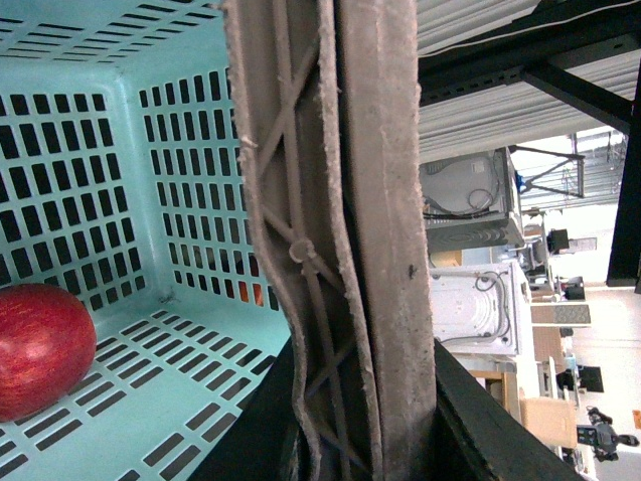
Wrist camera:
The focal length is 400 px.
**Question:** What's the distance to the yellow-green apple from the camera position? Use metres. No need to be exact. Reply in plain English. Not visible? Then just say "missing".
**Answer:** missing

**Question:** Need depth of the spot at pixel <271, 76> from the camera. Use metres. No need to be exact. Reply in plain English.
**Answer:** Around 0.07 m.

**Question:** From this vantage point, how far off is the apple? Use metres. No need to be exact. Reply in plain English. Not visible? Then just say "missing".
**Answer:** About 0.22 m from the camera.

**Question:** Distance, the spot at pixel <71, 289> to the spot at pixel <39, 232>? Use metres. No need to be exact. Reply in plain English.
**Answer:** roughly 0.05 m

